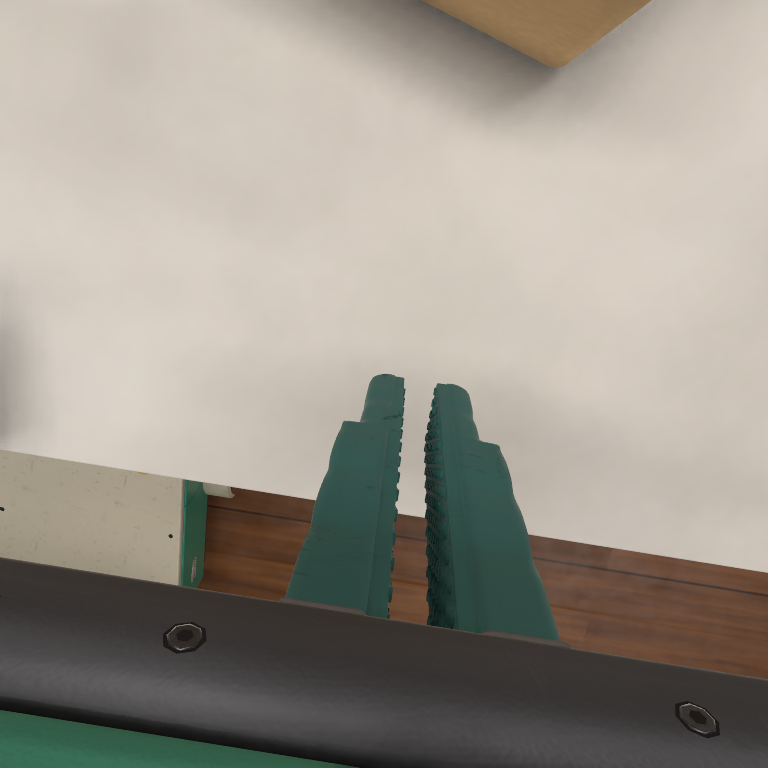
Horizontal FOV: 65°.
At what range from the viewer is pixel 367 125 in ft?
1.030

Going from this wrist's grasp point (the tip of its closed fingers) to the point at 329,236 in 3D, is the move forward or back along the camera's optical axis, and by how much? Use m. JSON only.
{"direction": "forward", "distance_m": 0.126}

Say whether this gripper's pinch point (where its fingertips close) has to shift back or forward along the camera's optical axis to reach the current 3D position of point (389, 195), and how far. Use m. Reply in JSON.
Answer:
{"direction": "forward", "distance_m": 0.117}

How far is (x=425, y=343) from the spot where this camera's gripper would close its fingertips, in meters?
0.147

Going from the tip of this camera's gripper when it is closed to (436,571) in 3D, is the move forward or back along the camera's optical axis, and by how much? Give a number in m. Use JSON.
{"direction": "back", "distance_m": 0.084}

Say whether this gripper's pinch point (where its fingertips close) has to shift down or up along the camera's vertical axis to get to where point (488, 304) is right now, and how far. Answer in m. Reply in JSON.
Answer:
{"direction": "up", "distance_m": 0.054}

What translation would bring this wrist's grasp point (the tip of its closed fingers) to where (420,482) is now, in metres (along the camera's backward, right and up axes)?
(-0.172, 0.012, -0.052)

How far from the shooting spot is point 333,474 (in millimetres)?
132

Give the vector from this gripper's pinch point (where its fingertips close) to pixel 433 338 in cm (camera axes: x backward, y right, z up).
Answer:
(-14.1, 1.8, 3.6)

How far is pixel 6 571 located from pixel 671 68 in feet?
1.119

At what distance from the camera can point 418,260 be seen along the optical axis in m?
0.335

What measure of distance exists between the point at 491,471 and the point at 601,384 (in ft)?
0.761

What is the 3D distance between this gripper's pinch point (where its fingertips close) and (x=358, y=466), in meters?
0.073

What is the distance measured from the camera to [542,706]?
0.219 ft

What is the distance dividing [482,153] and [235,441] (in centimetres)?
22.1

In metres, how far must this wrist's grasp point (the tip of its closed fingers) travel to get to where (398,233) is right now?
0.153

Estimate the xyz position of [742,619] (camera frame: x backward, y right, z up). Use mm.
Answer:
(-1362, 806, -529)

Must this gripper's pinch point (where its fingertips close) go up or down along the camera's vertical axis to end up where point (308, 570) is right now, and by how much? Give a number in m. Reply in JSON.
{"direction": "down", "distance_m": 0.021}

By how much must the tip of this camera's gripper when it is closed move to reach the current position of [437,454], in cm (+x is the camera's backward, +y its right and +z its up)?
(5.0, 0.3, -0.9)

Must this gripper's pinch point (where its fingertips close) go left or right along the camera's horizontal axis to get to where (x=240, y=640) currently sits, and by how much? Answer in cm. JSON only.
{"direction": "left", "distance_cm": 2.7}
